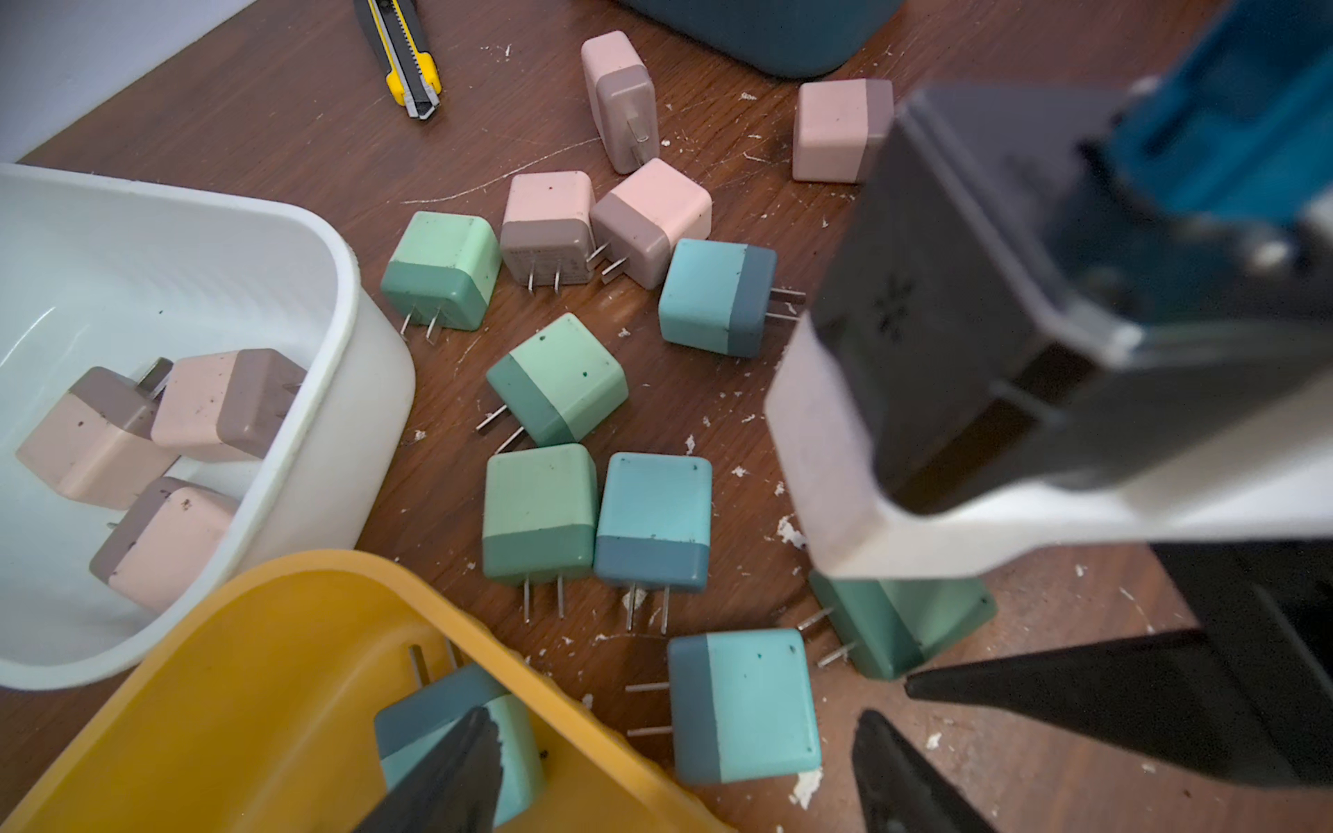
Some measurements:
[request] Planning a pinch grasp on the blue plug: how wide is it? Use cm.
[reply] around 4.4 cm
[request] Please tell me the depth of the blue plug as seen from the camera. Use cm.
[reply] around 14.5 cm
